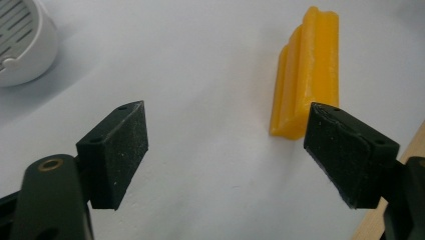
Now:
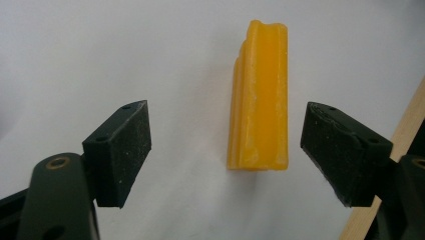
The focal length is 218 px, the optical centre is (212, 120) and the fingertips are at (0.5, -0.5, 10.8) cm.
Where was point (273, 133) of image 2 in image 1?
[327, 88]
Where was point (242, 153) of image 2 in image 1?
[301, 100]
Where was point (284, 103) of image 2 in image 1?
[336, 68]
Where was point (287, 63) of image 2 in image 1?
[337, 41]
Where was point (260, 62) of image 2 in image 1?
[317, 36]
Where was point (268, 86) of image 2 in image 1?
[323, 54]
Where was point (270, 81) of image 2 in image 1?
[324, 51]
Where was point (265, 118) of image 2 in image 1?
[320, 76]
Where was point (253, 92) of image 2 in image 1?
[312, 56]
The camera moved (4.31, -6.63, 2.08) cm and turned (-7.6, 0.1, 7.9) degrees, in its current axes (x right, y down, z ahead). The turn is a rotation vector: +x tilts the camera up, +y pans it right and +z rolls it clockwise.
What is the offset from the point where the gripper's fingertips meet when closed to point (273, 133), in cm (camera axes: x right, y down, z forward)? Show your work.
In image 1: (327, 88)
Lens distortion: small
Without the rotation = (327, 88) rotated by (7.6, -0.1, -7.9) degrees = (323, 42)
Shift in y = 42 - 133 = -91 px
Pixels from centre = 42 - 120 = -78 px
Depth = (focal length · move down - pixels from centre · move ahead) / shift = (218 · (-6.63) - (-78) · 2.08) / (-91) = (-1445.34 - (-162.24)) / (-91) = -1283.1 / (-91) = 14.1 cm
Right of the camera = (x - centre x) · depth / focal length = (273 - 212) · 14.1 / 218 = 3.9 cm
Down from the camera = (y - centre y) · depth / focal length = (133 - 120) · 14.1 / 218 = 0.8 cm
From the fingertips = (right, down, depth) - fingertips = (3.9, 0.8, 14.1) - (0.5, -0.5, 10.8) = (3.4, 1.3, 3.3) cm
Between the fingers? no
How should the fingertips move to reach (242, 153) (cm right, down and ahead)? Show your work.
In image 1: (301, 100)
Lens distortion: small
Without the rotation = (301, 100) rotated by (7.6, -0.1, -7.9) degrees = (297, 58)
Shift in y = 58 - 153 = -95 px
Pixels from centre = 58 - 120 = -62 px
Depth = (focal length · move down - pixels from centre · move ahead) / shift = (218 · (-6.63) - (-62) · 2.08) / (-95) = (-1445.34 - (-128.96)) / (-95) = -1316.38 / (-95) = 13.9 cm
Right of the camera = (x - centre x) · depth / focal length = (242 - 212) · 13.9 / 218 = 1.9 cm
Down from the camera = (y - centre y) · depth / focal length = (153 - 120) · 13.9 / 218 = 2.1 cm
From the fingertips = (right, down, depth) - fingertips = (1.9, 2.1, 13.9) - (0.5, -0.5, 10.8) = (1.4, 2.6, 3.1) cm
Between the fingers? no
